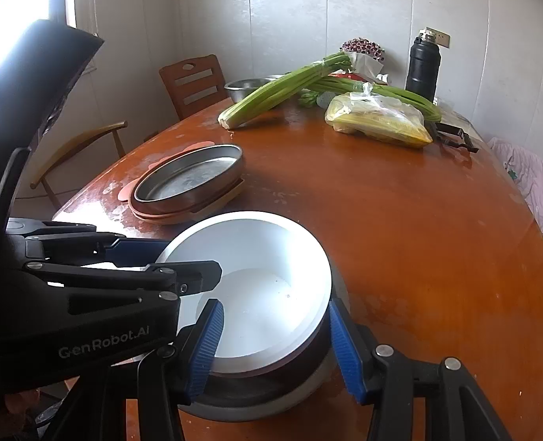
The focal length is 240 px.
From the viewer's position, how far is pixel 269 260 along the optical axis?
167 mm

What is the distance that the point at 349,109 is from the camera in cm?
38.9

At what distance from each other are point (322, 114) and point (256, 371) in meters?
0.557

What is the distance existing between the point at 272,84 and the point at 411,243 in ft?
1.346

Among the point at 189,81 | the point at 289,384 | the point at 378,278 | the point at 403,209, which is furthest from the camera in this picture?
the point at 189,81

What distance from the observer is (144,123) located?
1129mm

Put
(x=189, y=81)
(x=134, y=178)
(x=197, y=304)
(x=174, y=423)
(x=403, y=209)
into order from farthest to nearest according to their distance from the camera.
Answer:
(x=189, y=81), (x=134, y=178), (x=403, y=209), (x=197, y=304), (x=174, y=423)

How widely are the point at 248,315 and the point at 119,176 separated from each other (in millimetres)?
371

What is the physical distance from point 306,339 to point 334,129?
0.430 metres

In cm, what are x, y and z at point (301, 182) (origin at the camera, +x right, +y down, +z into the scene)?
(3.9, -5.0, 31.3)

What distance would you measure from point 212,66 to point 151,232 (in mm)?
1260

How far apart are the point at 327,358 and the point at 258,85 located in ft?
2.209

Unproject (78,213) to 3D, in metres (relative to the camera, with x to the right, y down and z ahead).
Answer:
(-0.310, -0.020, 0.299)

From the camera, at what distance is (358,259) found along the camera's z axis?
0.216m

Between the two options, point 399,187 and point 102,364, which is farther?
point 399,187

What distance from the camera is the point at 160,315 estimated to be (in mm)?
69

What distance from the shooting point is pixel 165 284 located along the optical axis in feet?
0.298

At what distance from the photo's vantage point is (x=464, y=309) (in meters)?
0.163

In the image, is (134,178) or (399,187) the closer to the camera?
(399,187)

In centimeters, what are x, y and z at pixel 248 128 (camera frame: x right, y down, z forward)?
(-4.6, -18.6, 46.5)

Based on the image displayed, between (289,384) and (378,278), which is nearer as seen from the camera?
(289,384)

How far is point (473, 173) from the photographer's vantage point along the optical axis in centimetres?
35.6

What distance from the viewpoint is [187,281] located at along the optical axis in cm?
11.7
